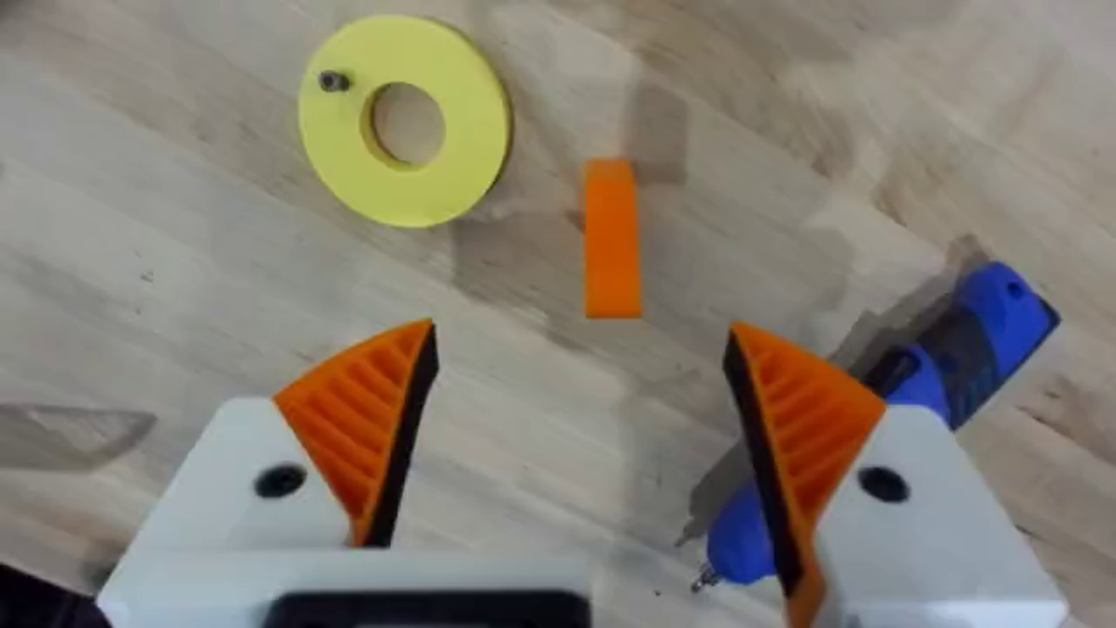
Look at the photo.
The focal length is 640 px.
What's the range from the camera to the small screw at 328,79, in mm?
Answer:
About 256 millimetres.
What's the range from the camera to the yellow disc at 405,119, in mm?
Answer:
About 284 millimetres.
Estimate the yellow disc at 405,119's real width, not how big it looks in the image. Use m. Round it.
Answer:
About 0.09 metres.
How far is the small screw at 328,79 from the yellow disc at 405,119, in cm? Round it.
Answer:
About 4 centimetres.
